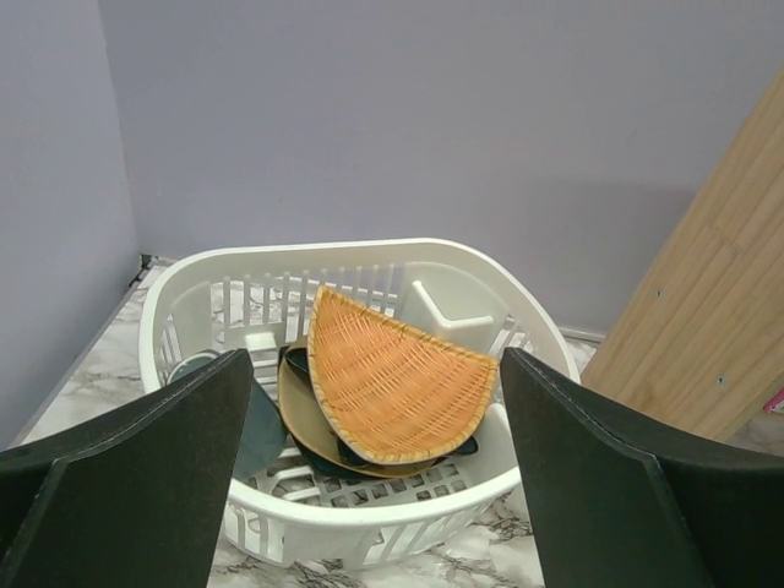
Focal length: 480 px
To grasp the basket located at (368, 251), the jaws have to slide left.
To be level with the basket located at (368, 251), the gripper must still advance 13.1 inches.
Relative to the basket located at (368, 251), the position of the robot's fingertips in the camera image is lower.
